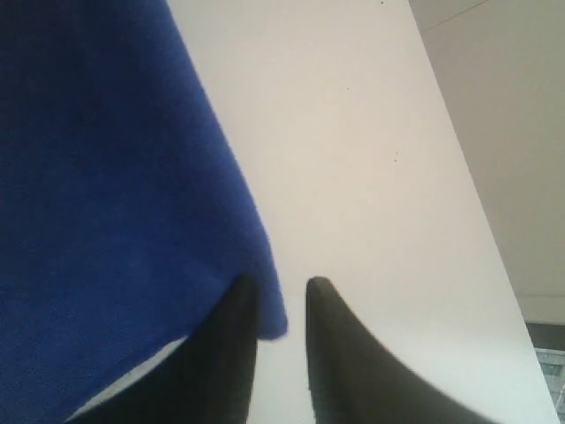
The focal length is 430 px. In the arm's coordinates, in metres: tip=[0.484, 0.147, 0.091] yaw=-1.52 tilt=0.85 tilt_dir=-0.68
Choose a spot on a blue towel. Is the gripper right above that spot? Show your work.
Blue towel: pixel (130, 224)
Where the gripper would land: (171, 304)
Offset right in the picture ≈ -0.018 m
Offset up in the picture ≈ 0.030 m
Picture right, in the arm's axes = (cos(yaw), sin(yaw)) = (cos(-1.52), sin(-1.52)) = (0.051, -0.999)
Picture up, in the arm's axes = (-sin(yaw), cos(yaw)) = (0.999, 0.051)
Move = offset right * picture right + offset up * picture up = -0.018 * (0.051, -0.999) + 0.030 * (0.999, 0.051) = (0.029, 0.020) m
Goal = tip + move = (0.484, 0.147) + (0.029, 0.020) = (0.513, 0.167) m
Length of the move = sqrt(0.029^2 + 0.020^2) = 0.035 m
Lined up (within 0.02 m)? 0.035 >= 0.02, so no
